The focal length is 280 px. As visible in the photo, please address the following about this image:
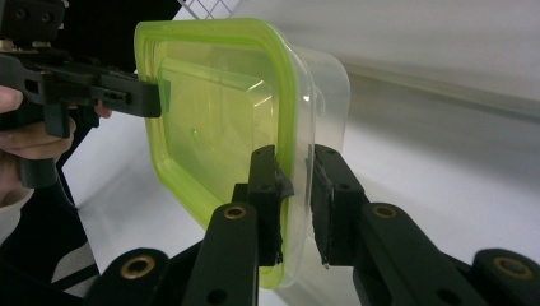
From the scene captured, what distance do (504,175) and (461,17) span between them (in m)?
0.113

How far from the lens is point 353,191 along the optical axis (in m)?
0.074

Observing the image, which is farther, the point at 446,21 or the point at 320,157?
the point at 446,21

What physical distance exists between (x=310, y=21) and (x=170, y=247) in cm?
26.4

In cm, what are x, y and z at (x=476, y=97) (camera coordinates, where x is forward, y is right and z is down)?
(17.2, 13.0, -3.4)

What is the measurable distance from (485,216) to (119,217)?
35.8cm

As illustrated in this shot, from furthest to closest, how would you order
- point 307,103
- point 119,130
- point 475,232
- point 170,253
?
1. point 119,130
2. point 170,253
3. point 475,232
4. point 307,103

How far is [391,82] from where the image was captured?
21.4 cm

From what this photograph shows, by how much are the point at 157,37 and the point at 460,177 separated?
213 millimetres

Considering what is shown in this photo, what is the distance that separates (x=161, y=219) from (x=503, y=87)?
306 mm

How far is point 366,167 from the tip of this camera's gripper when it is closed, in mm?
105

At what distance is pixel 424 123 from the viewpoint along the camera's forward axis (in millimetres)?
189

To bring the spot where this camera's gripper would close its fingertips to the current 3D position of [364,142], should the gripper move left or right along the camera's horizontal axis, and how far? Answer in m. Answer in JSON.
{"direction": "right", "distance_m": 0.062}

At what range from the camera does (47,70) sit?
7.32 inches

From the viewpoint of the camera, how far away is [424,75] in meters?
0.189

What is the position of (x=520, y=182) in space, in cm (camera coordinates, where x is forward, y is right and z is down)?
(14.9, 13.6, 1.6)

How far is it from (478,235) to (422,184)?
3.9cm

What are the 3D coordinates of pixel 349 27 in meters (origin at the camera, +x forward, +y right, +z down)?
(0.244, 0.071, -0.111)

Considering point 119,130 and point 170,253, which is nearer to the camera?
point 170,253

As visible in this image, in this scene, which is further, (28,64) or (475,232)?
(28,64)

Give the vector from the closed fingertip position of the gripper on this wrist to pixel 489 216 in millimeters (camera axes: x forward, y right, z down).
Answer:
(37, 111, 28)

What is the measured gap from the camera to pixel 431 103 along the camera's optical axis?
191 mm

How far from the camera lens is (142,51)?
19.6cm

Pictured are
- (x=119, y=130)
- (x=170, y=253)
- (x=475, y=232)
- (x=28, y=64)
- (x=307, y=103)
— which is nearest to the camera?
(x=307, y=103)

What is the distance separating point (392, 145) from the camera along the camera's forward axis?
19.4cm

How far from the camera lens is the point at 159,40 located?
189 mm

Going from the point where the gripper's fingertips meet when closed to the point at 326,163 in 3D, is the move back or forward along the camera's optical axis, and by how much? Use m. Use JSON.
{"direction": "back", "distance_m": 0.023}
